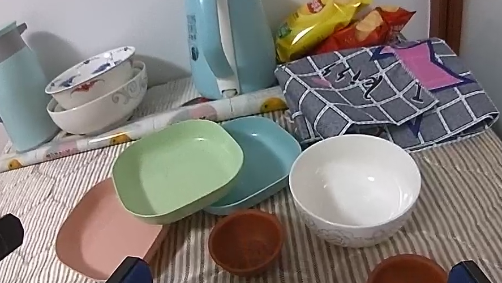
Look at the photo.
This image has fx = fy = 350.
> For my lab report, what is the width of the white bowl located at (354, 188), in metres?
0.118 metres wide.
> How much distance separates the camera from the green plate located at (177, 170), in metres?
It's about 0.391 metres away.
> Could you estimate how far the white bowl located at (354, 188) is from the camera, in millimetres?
It's roughly 359 millimetres from the lens.
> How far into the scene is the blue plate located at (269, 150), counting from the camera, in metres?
Around 0.437 metres.
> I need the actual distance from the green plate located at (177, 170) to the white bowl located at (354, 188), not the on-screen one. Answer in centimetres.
Around 20.2 centimetres, point to point.
